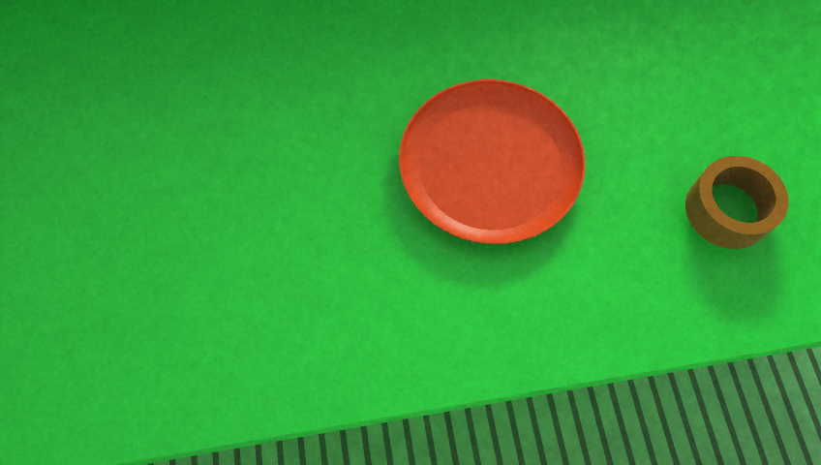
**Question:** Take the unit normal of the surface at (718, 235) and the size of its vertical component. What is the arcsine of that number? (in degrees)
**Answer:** 0°

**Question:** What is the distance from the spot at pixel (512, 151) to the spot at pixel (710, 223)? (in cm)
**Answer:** 26cm

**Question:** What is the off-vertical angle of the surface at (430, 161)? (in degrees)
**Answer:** 90°

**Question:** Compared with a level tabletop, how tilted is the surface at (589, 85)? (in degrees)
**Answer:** 0°

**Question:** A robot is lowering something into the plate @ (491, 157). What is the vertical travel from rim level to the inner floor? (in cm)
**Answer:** 2cm

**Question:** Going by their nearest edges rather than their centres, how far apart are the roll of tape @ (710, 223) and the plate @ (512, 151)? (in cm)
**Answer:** 14cm

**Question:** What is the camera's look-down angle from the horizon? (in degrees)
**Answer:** 67°

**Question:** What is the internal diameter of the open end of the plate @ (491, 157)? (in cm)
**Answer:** 23cm

